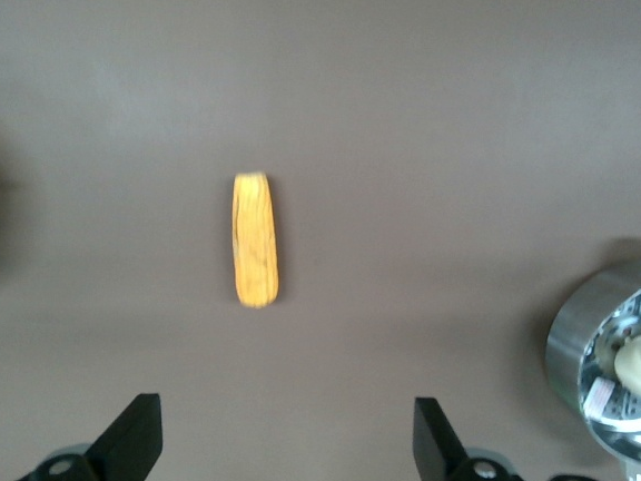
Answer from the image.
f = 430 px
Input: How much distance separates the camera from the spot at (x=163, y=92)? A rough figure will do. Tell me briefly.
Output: 51 centimetres.
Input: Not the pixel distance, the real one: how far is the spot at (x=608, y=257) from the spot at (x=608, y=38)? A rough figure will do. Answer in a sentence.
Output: It's about 26 centimetres.
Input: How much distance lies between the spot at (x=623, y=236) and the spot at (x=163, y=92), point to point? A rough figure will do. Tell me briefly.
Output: roughly 59 centimetres
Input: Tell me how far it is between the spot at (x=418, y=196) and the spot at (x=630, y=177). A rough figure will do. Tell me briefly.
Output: Roughly 26 centimetres.
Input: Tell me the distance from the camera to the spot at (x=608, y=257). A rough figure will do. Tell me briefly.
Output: 54 centimetres from the camera.
